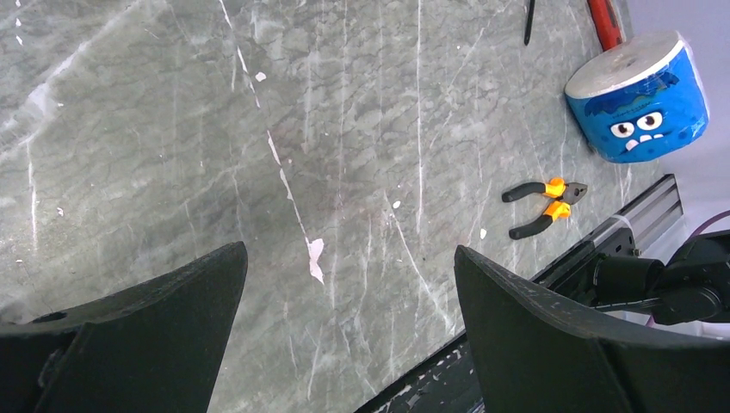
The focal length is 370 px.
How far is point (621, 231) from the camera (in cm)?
49.1
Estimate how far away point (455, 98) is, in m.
0.353
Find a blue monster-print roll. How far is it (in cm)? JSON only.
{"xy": [634, 95], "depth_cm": 37.6}
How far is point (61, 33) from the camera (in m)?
0.200
